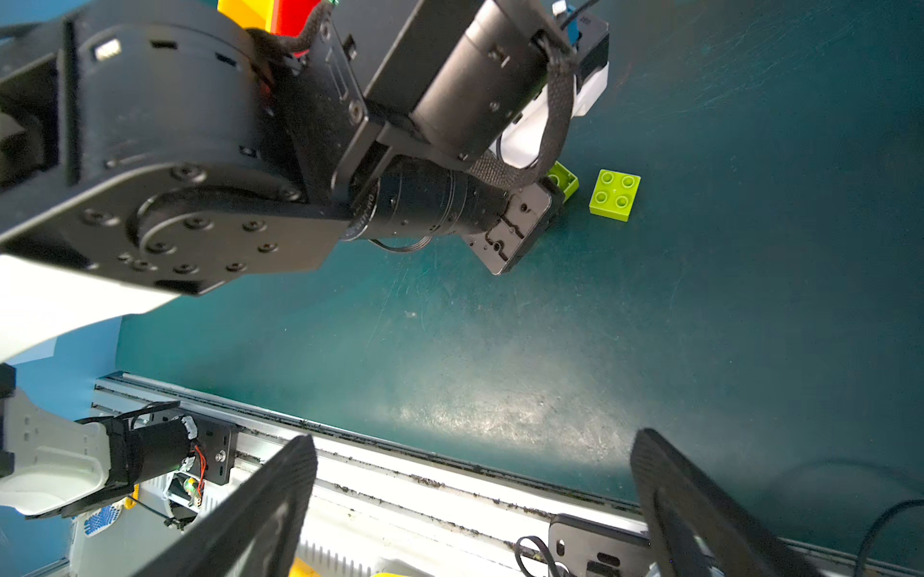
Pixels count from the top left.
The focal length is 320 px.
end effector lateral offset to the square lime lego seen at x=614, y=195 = right: 12 cm
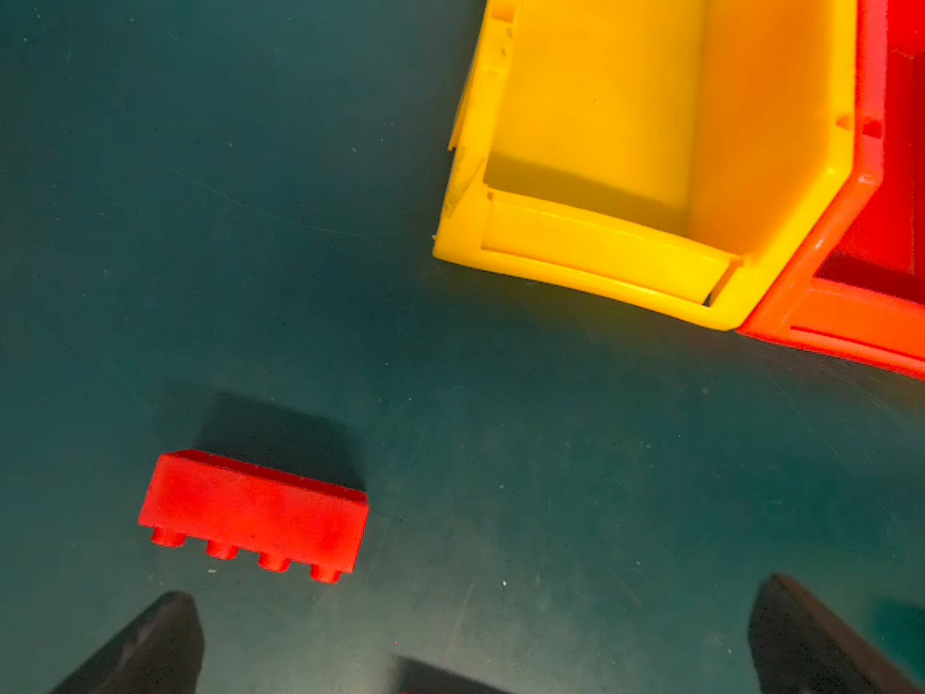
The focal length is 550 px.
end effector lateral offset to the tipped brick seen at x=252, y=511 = left: 7 cm
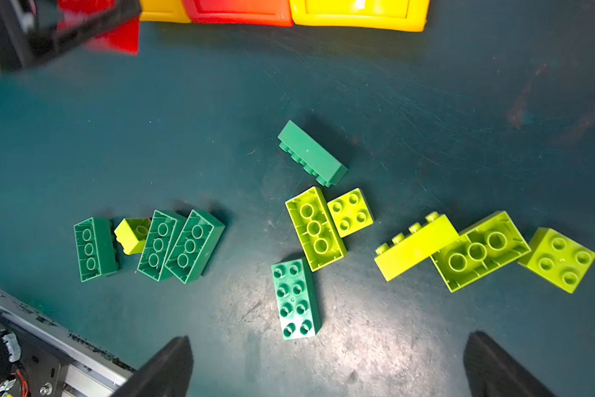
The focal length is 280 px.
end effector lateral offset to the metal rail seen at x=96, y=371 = left: 26 cm
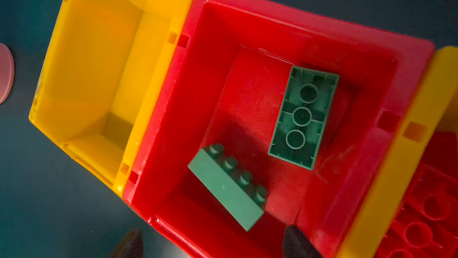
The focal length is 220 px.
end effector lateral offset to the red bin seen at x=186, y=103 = left: 2 cm
